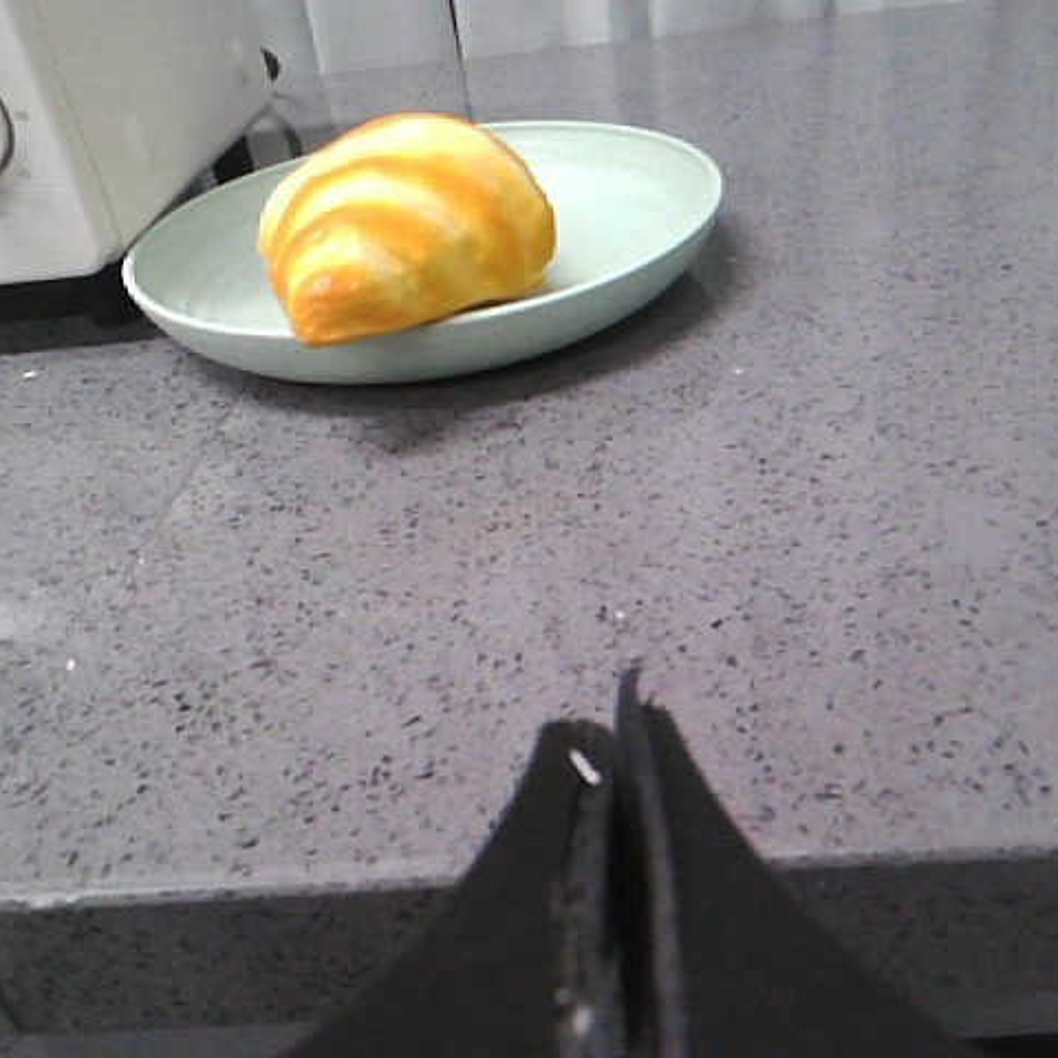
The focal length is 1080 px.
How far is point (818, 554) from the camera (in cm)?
23.1
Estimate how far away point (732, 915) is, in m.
0.076
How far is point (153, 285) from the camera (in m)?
0.350
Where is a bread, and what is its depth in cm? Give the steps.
Position in the image: (411, 221)
Opposite edges: (267, 260), (533, 182)
Size in pixels = sqrt((533 - 267)**2 + (260 - 182)**2) = 277 px
True size ~ 7.6 cm
Depth = focal length * true size / size in pixels = 1080 * 7.6 / 277 = 29.6 cm
